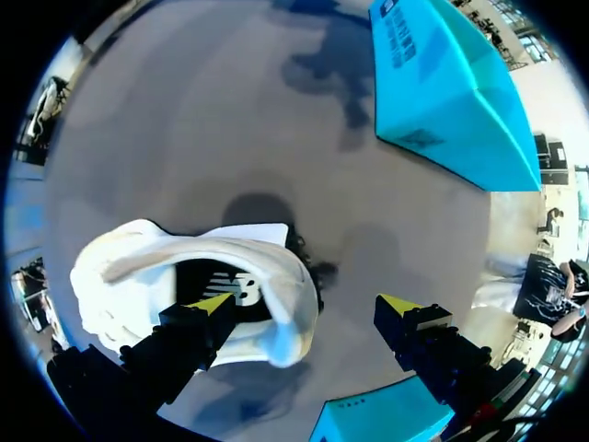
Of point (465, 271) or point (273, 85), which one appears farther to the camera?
point (465, 271)

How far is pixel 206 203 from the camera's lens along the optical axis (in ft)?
0.568

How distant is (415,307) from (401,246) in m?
0.162

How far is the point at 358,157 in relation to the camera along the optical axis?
20.3 centimetres

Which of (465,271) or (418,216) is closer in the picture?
(418,216)

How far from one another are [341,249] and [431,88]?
18.6 centimetres

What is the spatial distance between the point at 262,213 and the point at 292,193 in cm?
3.5

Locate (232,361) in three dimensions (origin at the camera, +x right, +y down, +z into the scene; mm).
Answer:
(-51, 93, 102)

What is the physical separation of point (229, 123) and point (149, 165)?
10.2 centimetres

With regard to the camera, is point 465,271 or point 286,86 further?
point 465,271

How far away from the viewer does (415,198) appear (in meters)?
0.225

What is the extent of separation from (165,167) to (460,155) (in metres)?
0.342

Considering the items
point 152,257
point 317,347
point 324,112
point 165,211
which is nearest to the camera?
point 152,257

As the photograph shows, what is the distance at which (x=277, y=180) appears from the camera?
0.612 feet

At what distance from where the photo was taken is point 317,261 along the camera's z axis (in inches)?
7.94

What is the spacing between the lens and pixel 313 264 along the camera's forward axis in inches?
7.92

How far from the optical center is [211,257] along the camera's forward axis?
0.100 m

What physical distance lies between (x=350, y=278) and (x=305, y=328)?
13.4 cm

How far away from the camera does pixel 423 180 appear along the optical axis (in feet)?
0.743

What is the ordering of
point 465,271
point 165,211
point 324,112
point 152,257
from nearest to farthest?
point 152,257
point 165,211
point 324,112
point 465,271

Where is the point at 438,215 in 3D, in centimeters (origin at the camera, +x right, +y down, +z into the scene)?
(19.3, -1.5, 23.8)

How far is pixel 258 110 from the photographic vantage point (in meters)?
0.175

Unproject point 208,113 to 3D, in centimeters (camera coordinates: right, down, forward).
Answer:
(-10.6, -12.1, 16.3)
